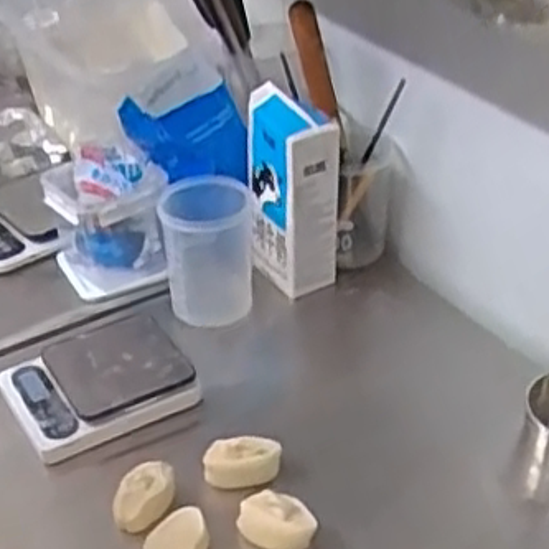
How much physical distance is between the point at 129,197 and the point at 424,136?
0.336 meters

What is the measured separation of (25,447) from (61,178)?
350mm

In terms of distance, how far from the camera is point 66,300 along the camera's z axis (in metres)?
1.082

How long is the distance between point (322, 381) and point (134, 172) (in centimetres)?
30.8

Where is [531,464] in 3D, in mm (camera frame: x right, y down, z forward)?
(237, 176, 884)

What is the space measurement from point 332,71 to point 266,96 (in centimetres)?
8.0

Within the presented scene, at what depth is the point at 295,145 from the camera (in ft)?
3.190

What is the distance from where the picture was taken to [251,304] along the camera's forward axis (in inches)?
43.14

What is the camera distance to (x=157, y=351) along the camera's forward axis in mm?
955

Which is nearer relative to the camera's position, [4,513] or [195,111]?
[4,513]

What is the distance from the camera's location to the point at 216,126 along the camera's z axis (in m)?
1.042

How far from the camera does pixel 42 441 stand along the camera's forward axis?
34.58 inches

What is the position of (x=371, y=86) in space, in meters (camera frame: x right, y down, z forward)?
(0.102, -0.197, 1.049)

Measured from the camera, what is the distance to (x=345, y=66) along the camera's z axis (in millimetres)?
1040

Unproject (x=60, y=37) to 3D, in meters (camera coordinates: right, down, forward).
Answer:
(-0.259, -0.284, 1.175)

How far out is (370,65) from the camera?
1.029 m

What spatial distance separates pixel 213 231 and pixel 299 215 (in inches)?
3.62

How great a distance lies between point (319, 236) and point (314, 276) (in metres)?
0.053

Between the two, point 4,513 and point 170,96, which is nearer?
point 4,513

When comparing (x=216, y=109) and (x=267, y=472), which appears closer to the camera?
(x=267, y=472)

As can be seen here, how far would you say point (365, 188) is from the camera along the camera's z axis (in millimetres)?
1064
